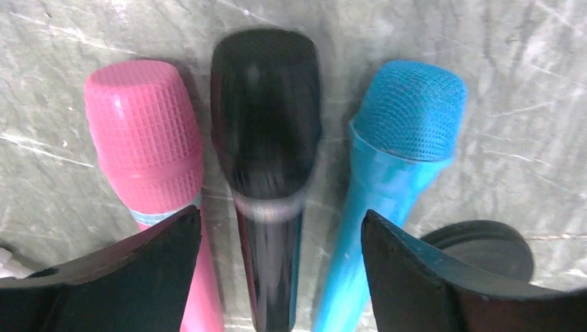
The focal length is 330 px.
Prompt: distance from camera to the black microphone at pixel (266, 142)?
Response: Around 12.9 cm.

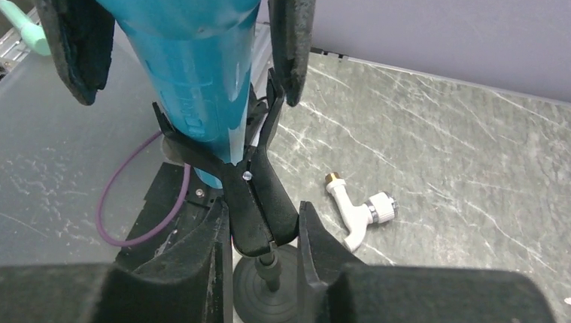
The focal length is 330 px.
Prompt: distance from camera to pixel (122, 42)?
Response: Around 63.8 cm.

